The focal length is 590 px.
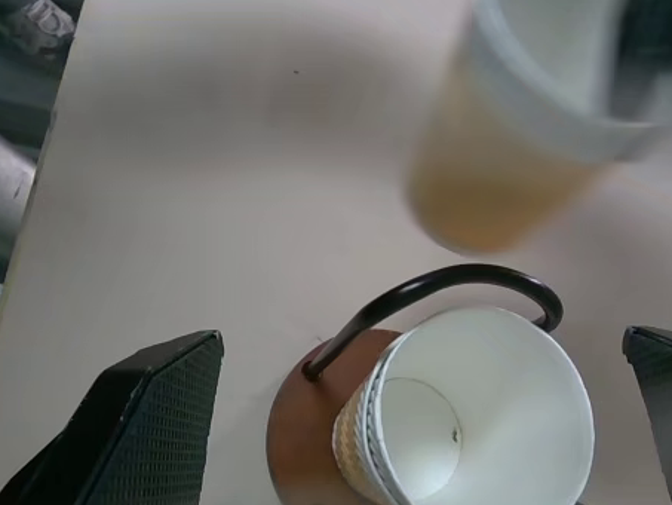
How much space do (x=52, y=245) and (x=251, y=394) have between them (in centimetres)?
11.2

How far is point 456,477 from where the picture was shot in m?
0.241

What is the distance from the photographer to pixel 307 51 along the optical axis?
0.342 m

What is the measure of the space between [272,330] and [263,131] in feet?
0.353

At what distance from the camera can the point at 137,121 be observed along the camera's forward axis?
30.5 cm

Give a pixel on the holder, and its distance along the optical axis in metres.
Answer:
(310, 429), 0.260 metres

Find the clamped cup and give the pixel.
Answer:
[525,103]

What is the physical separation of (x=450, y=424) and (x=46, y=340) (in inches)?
7.14

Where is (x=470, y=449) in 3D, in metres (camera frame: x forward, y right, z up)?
(0.243, 0.058, -0.084)

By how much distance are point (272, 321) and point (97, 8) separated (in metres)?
0.191

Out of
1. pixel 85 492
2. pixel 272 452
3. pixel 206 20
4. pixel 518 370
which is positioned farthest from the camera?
pixel 206 20

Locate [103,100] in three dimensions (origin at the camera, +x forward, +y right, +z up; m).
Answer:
(0.305, -0.116, 0.075)

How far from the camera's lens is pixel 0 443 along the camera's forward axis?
0.242m

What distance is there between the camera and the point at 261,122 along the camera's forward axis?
1.046ft

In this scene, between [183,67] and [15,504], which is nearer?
[15,504]

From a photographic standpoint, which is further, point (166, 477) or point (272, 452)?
point (272, 452)

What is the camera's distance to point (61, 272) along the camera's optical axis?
0.270 m

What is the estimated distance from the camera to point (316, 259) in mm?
297

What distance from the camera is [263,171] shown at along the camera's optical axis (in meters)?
0.308
